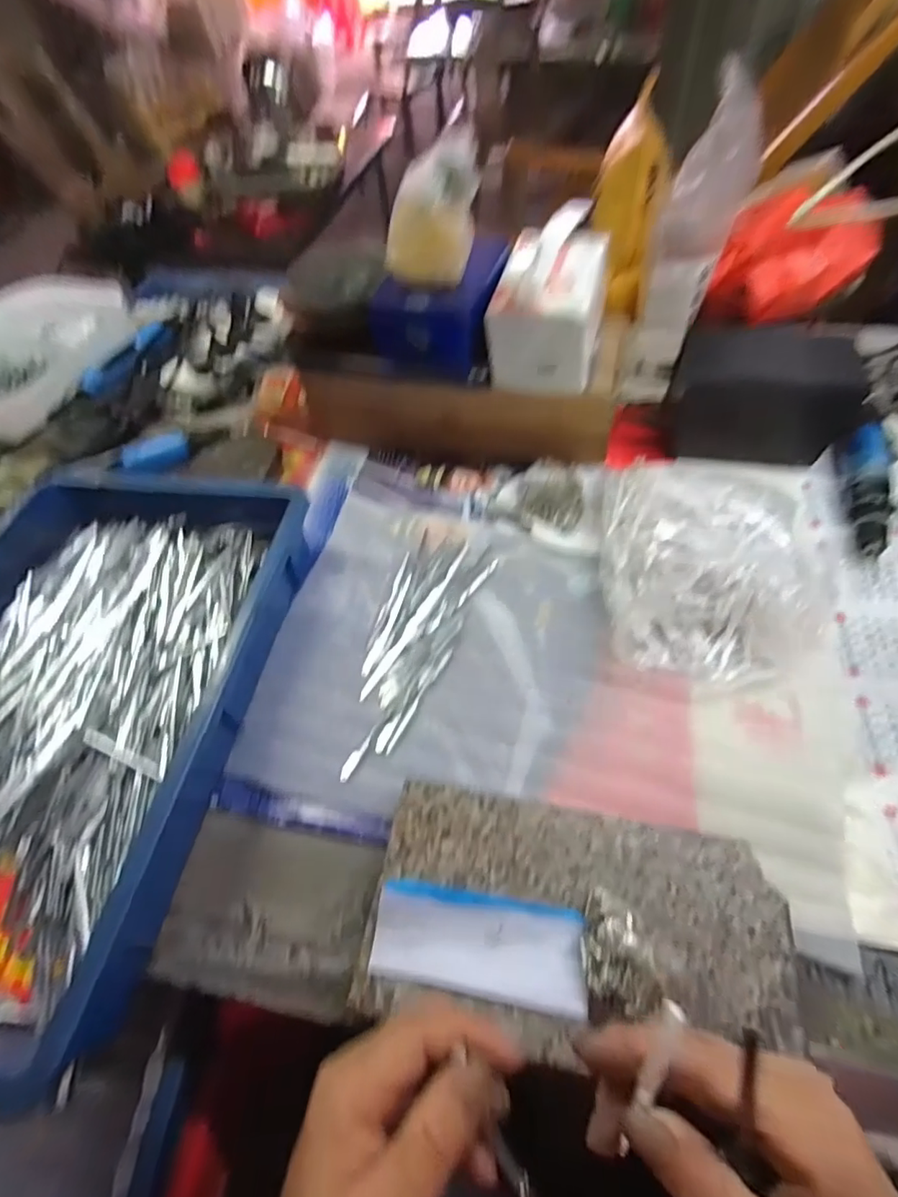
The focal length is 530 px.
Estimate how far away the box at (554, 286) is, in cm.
49.0
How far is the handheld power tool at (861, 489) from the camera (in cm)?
52.3
